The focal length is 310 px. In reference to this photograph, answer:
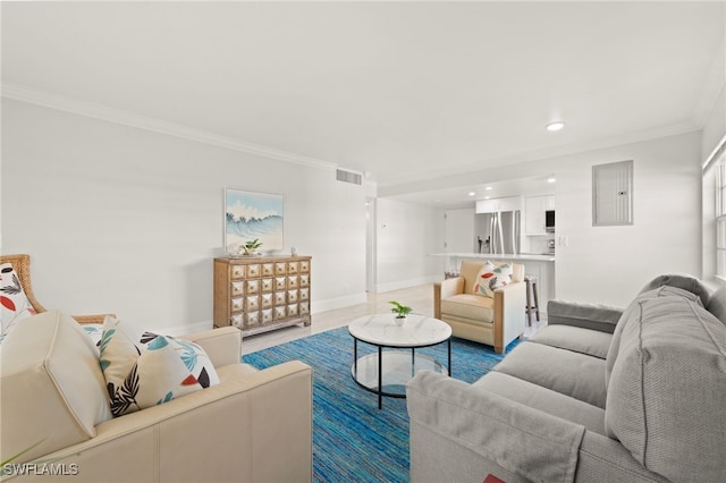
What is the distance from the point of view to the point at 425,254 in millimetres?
8492

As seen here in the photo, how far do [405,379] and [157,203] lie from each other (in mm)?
3269

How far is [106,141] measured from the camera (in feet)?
10.6

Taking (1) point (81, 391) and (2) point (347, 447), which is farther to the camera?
(2) point (347, 447)

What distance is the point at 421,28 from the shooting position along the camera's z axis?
1.96 m

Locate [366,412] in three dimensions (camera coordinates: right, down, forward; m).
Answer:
(0.03, 1.18, 2.16)

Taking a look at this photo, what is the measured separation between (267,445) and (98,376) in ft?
2.07

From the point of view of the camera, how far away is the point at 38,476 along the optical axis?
0.77 m

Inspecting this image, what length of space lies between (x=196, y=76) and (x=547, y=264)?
504cm

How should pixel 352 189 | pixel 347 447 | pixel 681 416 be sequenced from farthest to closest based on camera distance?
pixel 352 189, pixel 347 447, pixel 681 416

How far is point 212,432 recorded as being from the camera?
3.46ft

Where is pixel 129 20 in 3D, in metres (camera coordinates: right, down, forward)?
(-1.42, -1.34, 1.90)

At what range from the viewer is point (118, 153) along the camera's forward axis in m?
3.30

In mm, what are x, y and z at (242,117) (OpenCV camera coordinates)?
(-1303, -1340, 3361)

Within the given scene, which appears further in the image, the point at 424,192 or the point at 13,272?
the point at 424,192

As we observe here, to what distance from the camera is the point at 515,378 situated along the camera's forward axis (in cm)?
165

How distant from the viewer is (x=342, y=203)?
18.1ft

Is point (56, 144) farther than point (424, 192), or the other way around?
point (424, 192)

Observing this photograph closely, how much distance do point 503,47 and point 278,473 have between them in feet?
8.93

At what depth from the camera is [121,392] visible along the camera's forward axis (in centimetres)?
104

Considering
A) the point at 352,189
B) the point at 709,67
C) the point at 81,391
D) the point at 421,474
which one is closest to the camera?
the point at 81,391

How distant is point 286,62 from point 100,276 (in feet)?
9.30

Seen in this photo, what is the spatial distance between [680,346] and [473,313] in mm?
2668
